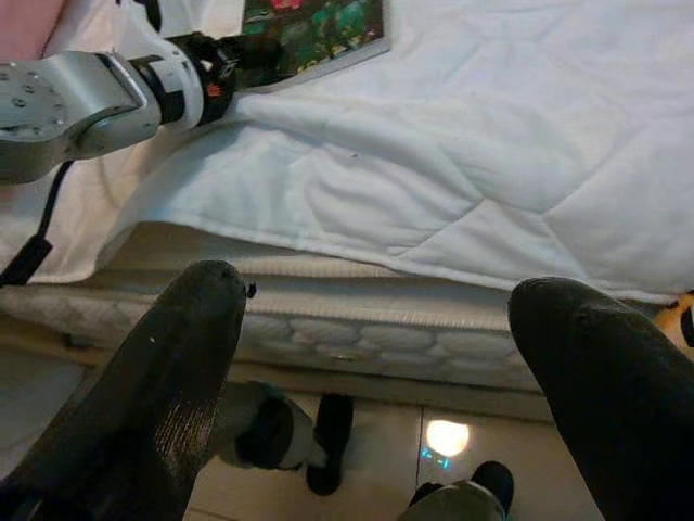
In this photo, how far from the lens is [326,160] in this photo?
0.335 meters

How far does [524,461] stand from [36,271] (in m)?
0.713

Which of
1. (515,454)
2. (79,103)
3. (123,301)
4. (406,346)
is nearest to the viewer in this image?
(79,103)

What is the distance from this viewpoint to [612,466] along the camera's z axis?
6.9cm

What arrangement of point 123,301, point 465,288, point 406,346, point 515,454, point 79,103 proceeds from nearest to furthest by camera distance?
1. point 79,103
2. point 465,288
3. point 406,346
4. point 123,301
5. point 515,454

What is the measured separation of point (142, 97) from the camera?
28.6 centimetres

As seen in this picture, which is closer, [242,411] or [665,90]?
[665,90]

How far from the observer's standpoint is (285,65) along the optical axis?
372mm

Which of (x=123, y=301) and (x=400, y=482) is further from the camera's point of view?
(x=400, y=482)

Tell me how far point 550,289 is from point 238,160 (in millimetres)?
313

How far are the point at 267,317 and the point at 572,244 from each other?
0.263 metres

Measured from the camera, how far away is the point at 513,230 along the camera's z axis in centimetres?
27.8

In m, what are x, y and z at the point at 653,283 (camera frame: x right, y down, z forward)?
(0.182, 0.016, 0.260)

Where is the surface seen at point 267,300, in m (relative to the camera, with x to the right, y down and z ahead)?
(-0.069, 0.038, 0.386)

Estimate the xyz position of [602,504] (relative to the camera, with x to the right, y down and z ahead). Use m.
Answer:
(0.042, 0.041, 0.072)

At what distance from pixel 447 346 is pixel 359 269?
0.114 metres

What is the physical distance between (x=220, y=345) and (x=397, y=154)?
0.831ft

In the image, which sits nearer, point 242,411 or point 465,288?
point 465,288

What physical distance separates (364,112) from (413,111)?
37mm

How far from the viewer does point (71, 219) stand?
427 mm

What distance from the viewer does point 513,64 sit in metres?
0.302

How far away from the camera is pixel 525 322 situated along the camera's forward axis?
9.3cm

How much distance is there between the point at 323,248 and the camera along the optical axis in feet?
1.084
